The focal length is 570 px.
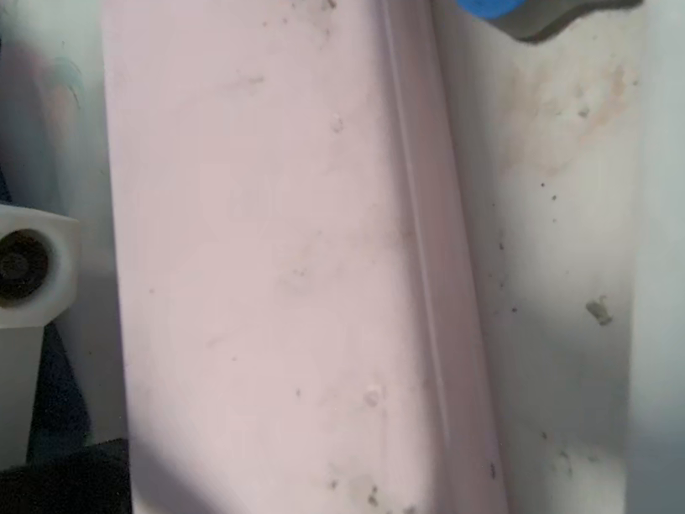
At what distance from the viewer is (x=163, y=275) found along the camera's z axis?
0.147 metres

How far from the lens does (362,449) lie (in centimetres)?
10.3

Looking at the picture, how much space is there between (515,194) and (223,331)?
7.0 cm

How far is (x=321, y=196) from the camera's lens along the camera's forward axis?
113mm

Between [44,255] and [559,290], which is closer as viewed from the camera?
[559,290]

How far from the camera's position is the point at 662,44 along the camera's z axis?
0.232 feet

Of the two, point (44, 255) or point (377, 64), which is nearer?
point (377, 64)

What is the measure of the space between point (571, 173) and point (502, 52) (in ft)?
0.102

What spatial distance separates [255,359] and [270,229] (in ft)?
0.084

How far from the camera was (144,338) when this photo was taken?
0.151 m

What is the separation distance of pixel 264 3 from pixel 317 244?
0.175 feet

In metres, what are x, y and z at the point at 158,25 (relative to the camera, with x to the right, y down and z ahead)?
(-0.045, -0.055, 0.151)

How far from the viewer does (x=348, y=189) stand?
109mm

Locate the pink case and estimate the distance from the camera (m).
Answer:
(274, 231), 0.121 m

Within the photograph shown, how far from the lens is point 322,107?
0.376 feet

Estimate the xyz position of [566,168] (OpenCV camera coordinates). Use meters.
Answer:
(0.046, -0.017, 0.109)

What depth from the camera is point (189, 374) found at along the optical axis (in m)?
0.139

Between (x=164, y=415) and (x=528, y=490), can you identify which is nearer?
(x=528, y=490)
